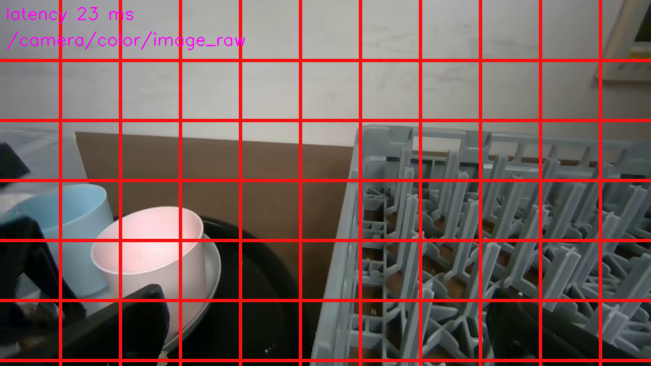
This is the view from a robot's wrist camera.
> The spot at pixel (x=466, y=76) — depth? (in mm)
539mm.
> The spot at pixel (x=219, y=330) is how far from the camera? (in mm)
274mm.
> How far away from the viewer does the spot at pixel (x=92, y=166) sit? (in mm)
554mm.
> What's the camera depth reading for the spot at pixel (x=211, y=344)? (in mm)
264mm.
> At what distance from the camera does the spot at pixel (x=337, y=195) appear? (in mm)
473mm.
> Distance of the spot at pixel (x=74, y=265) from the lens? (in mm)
278mm.
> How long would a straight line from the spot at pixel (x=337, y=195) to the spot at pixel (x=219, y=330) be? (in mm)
249mm.
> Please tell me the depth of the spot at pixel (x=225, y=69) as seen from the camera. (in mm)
585mm.
